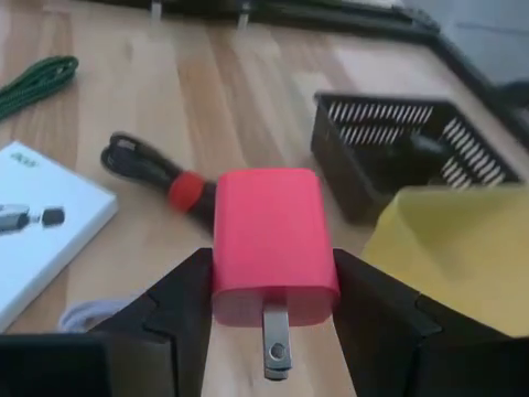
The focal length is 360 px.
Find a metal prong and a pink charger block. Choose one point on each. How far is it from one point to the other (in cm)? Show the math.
Metal prong: pixel (276, 323), depth ≈ 8.9 cm
Pink charger block: pixel (273, 254), depth ≈ 9.0 cm
Gap in the image plane ≈ 1.7 cm
Depth gap = 9.0 − 8.9 = 0.1 cm
Straight-line distance = √(gap in the image plane² + depth gap²) = √(1.7² + 0.1²) = 1.7 cm
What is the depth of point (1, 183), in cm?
21.9
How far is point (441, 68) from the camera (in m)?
0.518
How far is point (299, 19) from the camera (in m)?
0.485
